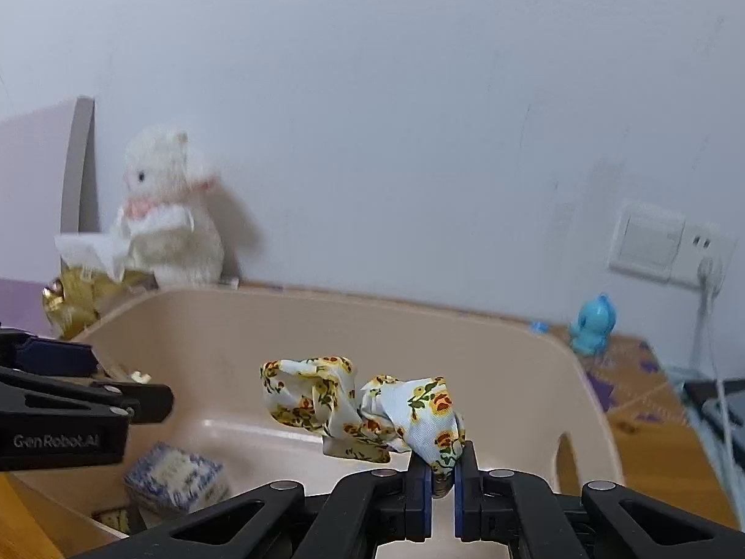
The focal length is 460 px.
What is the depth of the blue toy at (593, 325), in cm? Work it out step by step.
Actual size ≈ 4.4 cm
Opposite edges: (576, 318), (611, 333)
Size in pixels = √((611 − 576)² + (333 − 318)²) = 38 px
Distance = focal length × actual size ÷ size in pixels = 460 × 4.4 ÷ 38 = 53.3 cm
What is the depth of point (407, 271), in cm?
58.4
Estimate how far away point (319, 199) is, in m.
0.547
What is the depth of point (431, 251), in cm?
56.8
